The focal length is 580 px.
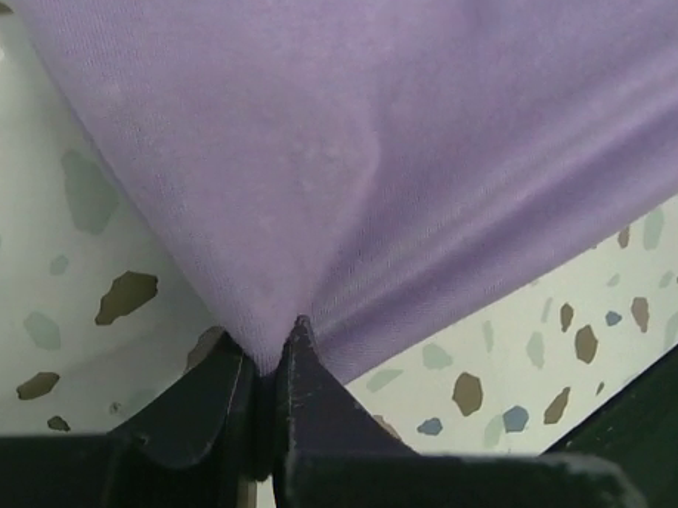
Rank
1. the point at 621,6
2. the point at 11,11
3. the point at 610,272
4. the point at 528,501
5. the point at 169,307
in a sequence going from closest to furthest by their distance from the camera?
1. the point at 528,501
2. the point at 11,11
3. the point at 169,307
4. the point at 621,6
5. the point at 610,272

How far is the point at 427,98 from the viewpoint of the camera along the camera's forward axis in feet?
0.591

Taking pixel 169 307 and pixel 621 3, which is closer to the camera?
pixel 169 307

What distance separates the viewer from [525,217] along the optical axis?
0.628 ft

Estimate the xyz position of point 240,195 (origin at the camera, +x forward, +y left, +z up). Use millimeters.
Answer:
(154, 27, 16)

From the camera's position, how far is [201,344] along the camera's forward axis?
167 mm

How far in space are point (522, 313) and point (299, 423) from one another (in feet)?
0.582

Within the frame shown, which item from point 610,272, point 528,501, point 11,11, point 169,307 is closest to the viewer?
point 528,501

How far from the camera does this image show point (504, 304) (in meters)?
0.232

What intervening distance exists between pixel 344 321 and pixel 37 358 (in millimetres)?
82

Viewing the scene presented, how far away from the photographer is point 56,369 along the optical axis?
0.147m

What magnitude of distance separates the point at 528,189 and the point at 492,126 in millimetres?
24

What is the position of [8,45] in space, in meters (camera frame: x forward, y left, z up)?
(0.129, 0.079, 0.050)

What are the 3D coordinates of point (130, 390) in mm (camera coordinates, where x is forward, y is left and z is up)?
(158, 58, -38)

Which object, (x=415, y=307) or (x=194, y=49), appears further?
(x=415, y=307)

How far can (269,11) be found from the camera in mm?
156

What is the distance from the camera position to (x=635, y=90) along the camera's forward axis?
212mm

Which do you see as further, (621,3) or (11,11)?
(621,3)

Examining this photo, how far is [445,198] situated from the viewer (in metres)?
0.179

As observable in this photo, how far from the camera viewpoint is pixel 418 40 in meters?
0.179

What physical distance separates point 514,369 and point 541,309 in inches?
1.08

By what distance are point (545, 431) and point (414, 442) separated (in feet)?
0.244

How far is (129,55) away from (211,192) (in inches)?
1.57
